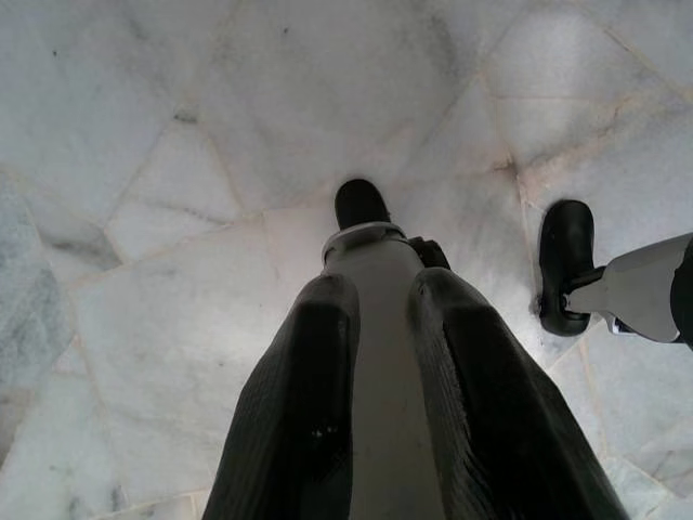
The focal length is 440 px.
> Checking: how far is the floor at (162, 163) from the point at (662, 404)?
It comes to 0.824 m.
> Compare the depth of the point at (157, 442) and the point at (523, 66); which is closer to the camera?
That's the point at (523, 66).
> Quick check: how far is the point at (157, 442) from the point at (596, 209)?
I get 0.749 m.
> please estimate depth for the floor at (162, 163)
It's 0.613 m away.
> How far away from the viewer does the point at (64, 35) sit?
About 0.581 m from the camera.
> Tell me how far into the scene the point at (662, 404) sits, measured from the camera.
Around 0.667 m.
> What distance is there between the point at (672, 360) and the point at (523, 66)?
That's roughly 0.489 m.
> What's the depth to the point at (596, 209)?
Approximately 0.623 m.
